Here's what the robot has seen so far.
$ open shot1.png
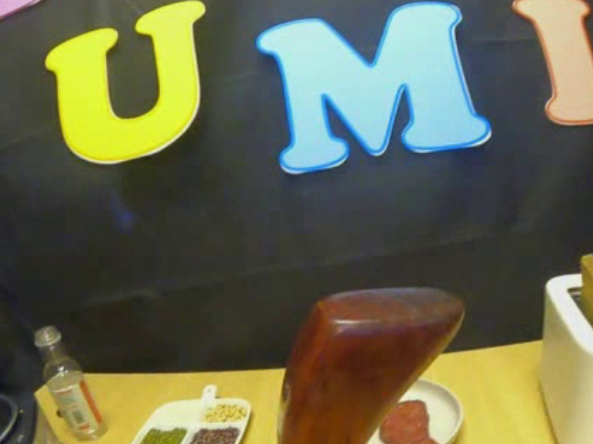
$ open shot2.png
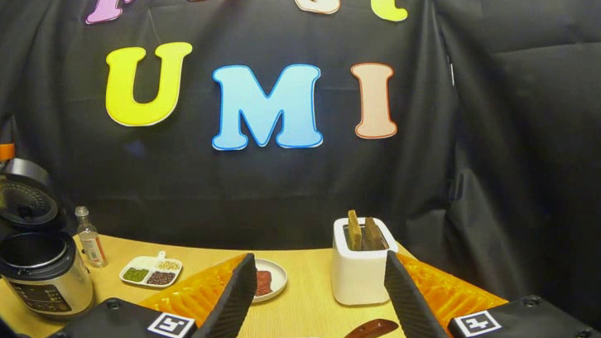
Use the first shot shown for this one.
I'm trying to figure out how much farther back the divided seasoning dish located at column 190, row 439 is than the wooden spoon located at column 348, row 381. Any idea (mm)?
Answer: 438
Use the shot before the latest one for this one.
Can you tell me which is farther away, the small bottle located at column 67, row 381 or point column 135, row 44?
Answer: point column 135, row 44
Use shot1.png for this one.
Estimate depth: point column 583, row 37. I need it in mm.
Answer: 692
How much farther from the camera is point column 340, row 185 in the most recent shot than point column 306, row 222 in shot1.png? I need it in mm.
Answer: 142
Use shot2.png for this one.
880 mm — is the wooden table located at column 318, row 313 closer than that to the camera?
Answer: yes
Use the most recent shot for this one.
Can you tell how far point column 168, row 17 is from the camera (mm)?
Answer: 733
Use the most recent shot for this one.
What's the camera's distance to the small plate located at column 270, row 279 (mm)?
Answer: 593
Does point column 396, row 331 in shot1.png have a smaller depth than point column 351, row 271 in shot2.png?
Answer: yes
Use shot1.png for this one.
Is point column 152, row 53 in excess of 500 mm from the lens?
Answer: yes
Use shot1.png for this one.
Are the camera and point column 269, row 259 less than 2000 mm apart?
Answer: yes
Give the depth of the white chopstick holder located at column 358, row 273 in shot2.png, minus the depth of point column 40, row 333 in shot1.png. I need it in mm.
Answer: -94
